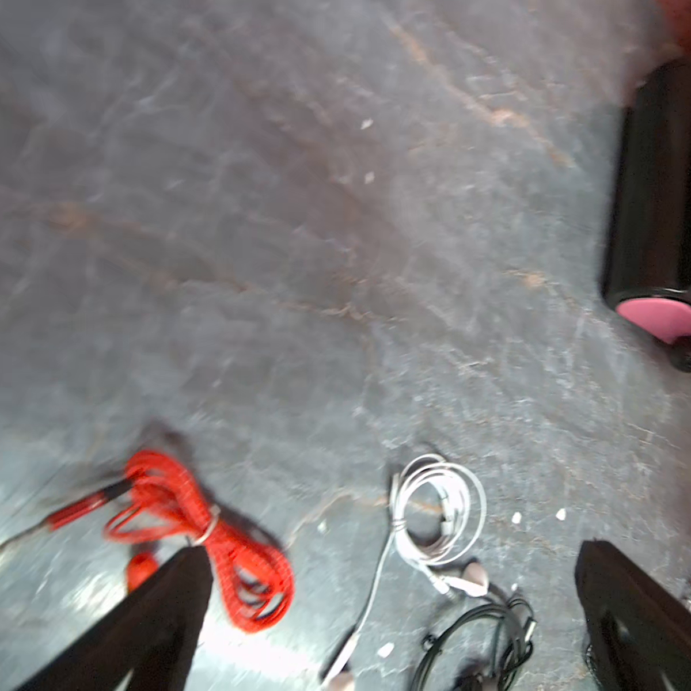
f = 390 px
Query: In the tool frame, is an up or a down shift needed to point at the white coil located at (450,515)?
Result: down
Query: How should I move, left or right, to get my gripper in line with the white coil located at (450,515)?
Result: right
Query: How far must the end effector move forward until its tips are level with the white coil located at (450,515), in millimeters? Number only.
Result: 105
